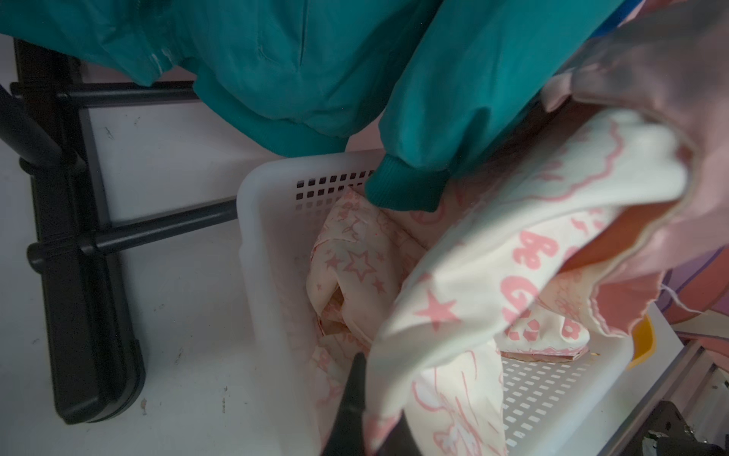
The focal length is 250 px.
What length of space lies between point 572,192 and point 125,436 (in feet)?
0.989

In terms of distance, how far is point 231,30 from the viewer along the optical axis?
0.144 metres

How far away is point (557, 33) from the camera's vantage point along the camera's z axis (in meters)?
0.085

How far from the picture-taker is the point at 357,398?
72 mm

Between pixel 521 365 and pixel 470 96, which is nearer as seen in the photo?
pixel 470 96

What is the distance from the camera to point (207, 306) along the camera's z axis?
236mm

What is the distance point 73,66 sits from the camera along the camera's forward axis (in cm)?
27.5

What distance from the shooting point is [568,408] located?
20.3 cm

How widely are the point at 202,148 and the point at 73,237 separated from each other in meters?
0.143

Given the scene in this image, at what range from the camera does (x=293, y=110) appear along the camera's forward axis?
177 mm

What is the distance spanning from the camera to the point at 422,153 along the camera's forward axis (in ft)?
0.417

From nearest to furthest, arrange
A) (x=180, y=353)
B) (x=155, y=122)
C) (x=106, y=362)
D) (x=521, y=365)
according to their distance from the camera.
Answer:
(x=106, y=362) < (x=180, y=353) < (x=521, y=365) < (x=155, y=122)

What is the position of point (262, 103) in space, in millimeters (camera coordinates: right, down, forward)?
(-71, -77, 175)

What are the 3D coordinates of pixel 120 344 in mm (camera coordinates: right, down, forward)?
(-182, 83, 189)

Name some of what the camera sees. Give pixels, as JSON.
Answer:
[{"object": "jacket", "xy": [513, 236]}]

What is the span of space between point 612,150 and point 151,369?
0.305m

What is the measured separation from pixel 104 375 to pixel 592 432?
0.513 metres

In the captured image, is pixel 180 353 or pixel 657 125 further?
pixel 180 353
